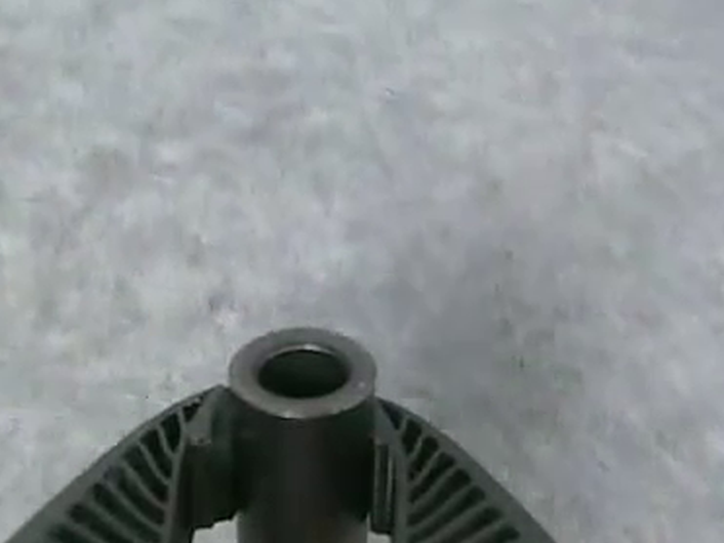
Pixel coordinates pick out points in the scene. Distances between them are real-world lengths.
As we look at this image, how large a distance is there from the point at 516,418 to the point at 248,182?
122 mm

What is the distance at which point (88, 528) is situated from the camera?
0.326ft

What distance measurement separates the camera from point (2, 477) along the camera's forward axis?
0.258 meters

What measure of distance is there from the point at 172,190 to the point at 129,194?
0.015 m

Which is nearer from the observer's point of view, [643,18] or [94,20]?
[94,20]

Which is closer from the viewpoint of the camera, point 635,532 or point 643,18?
point 635,532

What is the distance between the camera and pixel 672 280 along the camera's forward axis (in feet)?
1.014

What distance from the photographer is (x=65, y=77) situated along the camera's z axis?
32.5 cm

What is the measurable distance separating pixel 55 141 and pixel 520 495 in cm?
19.9

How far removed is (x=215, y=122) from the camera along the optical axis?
32.1 cm

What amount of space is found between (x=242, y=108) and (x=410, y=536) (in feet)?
0.805

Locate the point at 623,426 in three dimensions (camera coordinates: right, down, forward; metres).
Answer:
(0.084, 0.050, 0.283)

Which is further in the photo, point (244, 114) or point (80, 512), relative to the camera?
point (244, 114)

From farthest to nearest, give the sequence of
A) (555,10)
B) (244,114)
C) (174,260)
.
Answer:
1. (555,10)
2. (244,114)
3. (174,260)

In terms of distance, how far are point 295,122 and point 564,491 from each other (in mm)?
159

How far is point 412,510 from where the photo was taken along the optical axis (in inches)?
4.22

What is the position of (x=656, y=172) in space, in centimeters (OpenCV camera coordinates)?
(10.9, -3.7, 32.8)

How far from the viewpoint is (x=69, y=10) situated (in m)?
0.339

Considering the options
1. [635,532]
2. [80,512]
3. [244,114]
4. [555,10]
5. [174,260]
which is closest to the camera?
[80,512]

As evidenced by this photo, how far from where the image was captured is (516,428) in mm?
279

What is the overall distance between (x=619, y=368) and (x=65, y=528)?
0.750 feet

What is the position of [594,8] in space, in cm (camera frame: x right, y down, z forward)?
(9.5, -10.8, 36.3)

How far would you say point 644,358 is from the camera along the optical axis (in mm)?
295
